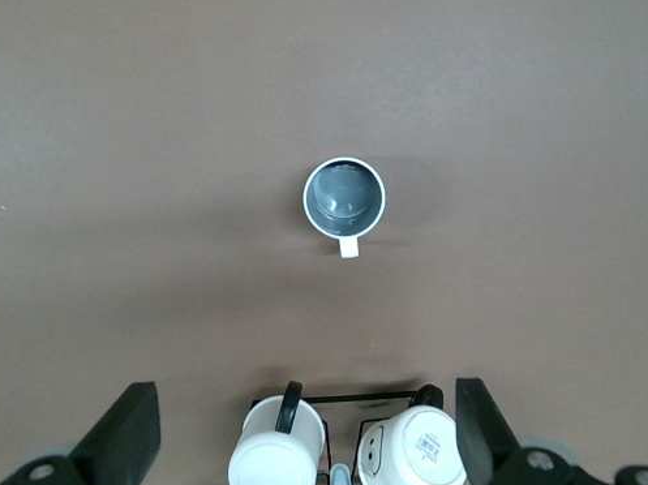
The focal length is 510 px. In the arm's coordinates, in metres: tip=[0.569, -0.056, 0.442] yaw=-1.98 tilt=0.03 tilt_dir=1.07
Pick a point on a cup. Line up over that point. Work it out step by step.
Cup: at (273, 470)
Spot straight below the gripper: (340, 214)
Gap right in the image ≈ -0.065 m
Gap up in the image ≈ -0.231 m
Image right, in the arm's axes = (cos(yaw), sin(yaw)) = (cos(-1.98), sin(-1.98)) = (-0.398, -0.917)
Image up, in the arm's axes = (-sin(yaw), cos(yaw)) = (0.917, -0.398)
Move = gap right × image right + gap up × image up = -0.065 × (-0.398, -0.917) + (-0.231) × (0.917, -0.398) = (-0.186, 0.152) m
Goal = tip + move = (0.569, -0.056) + (-0.186, 0.152) = (0.383, 0.096) m
Length of the move = √((-0.186)² + 0.152²) = 0.240 m
Lined up before the move (within 0.02 m)? 0.240 ≥ 0.02, so no
